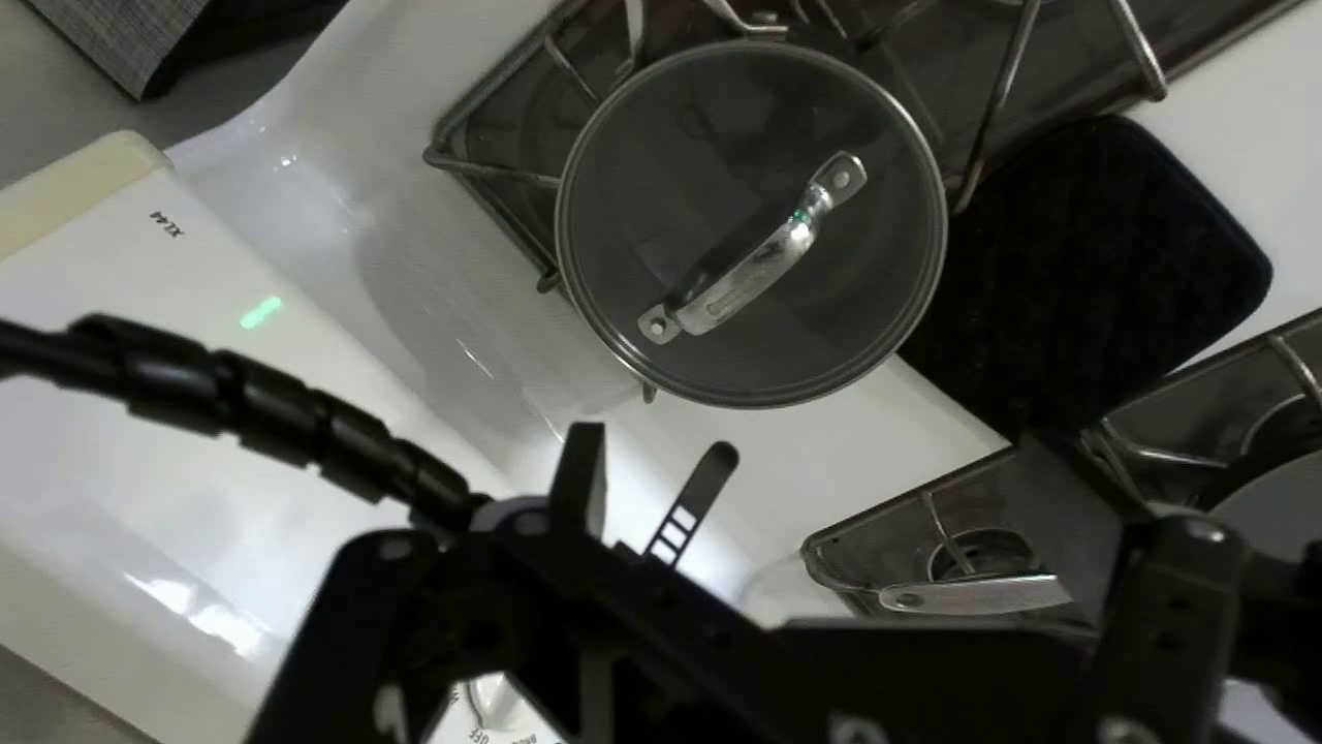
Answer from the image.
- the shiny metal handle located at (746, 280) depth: 32 cm
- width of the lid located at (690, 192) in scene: 17 cm
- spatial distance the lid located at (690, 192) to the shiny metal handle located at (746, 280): 5 cm
